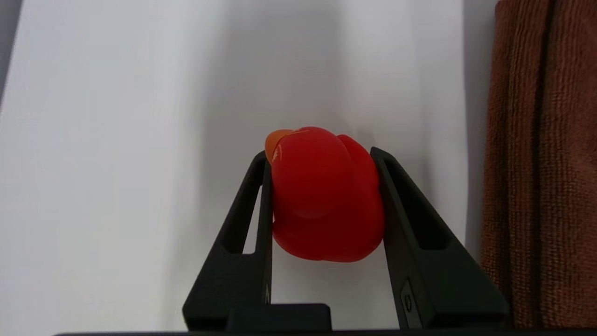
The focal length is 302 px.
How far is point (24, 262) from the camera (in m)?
0.150
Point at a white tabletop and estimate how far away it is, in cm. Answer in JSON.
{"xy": [117, 163], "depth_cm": 15.4}
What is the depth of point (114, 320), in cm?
14.0
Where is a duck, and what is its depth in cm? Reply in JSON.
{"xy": [326, 196], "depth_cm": 9.3}
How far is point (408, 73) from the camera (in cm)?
14.8
